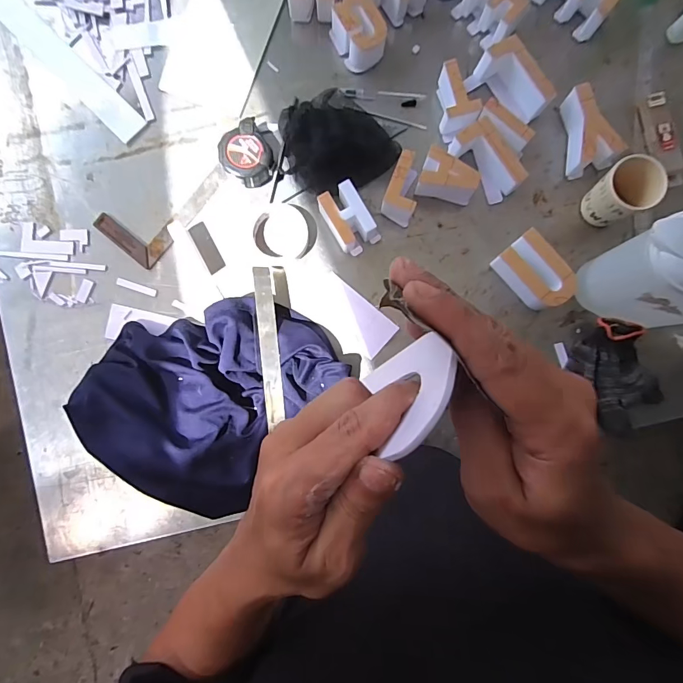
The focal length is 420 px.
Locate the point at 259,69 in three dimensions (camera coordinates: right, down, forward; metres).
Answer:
(-0.133, -0.427, 0.686)

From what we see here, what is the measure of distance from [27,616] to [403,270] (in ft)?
6.150

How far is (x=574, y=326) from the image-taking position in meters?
0.655

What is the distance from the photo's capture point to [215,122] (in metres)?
0.684

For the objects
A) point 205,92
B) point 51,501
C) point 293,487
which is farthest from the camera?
point 205,92

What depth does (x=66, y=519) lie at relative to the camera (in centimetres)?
60.4

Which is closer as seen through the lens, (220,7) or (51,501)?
(51,501)

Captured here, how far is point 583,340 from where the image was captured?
64.8 cm

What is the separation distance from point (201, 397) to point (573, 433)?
50.2cm

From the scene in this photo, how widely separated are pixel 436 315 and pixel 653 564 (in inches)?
7.45

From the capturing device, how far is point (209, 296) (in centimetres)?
64.8

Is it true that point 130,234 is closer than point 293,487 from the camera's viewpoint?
No

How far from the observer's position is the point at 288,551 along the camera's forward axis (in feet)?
0.586

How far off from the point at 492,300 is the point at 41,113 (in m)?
0.774

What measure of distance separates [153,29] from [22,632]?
1828mm

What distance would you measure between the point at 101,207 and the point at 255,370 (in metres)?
0.362

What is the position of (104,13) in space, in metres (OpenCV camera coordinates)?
(-0.381, -0.522, 0.689)

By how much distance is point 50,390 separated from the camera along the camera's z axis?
62.2 cm

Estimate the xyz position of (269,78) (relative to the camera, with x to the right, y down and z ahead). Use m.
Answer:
(-0.117, -0.415, 0.687)

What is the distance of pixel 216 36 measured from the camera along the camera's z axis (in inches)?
27.22

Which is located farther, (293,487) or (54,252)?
(54,252)

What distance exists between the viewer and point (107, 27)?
2.259 ft

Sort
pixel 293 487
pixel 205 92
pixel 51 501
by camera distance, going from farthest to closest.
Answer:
pixel 205 92
pixel 51 501
pixel 293 487
